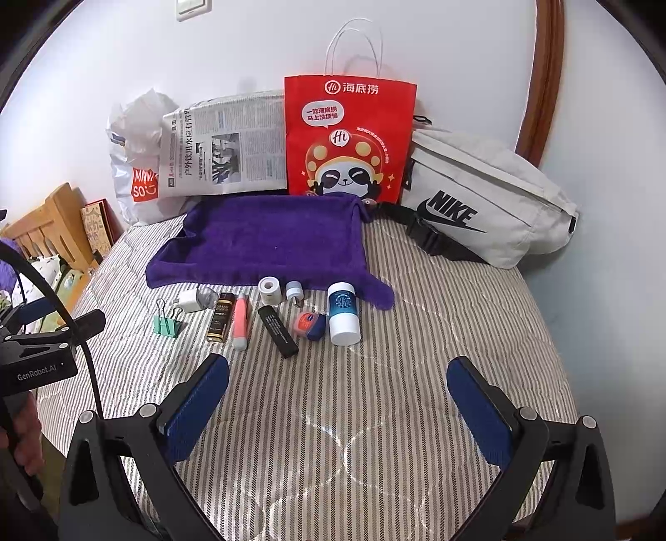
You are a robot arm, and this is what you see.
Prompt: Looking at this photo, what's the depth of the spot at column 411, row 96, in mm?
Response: 344mm.

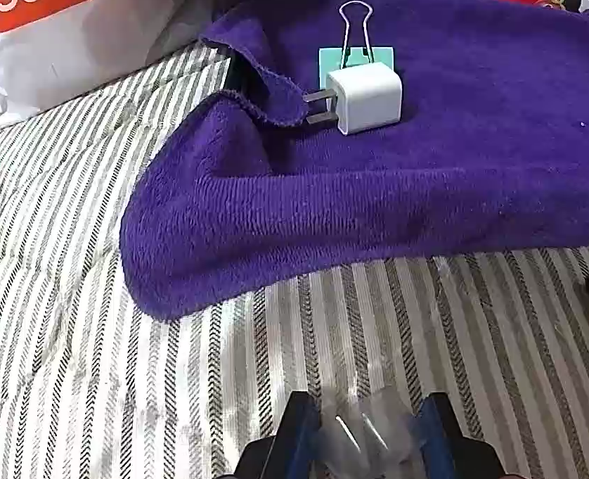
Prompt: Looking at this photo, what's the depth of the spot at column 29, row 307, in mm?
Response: 164mm.

